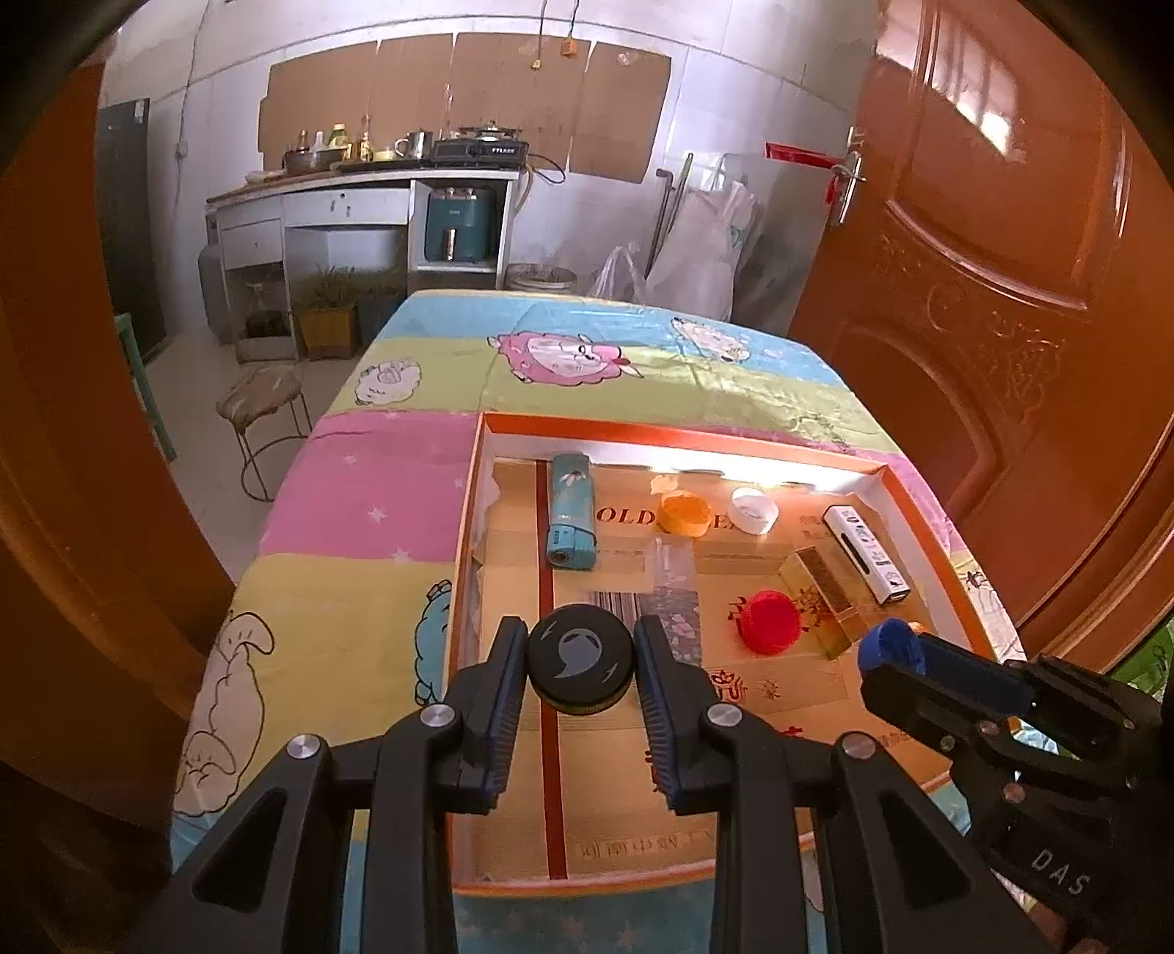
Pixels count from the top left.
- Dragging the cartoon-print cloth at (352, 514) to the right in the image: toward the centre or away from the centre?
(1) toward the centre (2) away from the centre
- 1
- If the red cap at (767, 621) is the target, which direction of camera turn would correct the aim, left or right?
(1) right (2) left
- 1
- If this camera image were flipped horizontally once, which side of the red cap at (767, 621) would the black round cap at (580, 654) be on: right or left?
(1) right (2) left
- 1
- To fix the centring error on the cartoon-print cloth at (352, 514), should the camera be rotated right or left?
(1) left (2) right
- 1
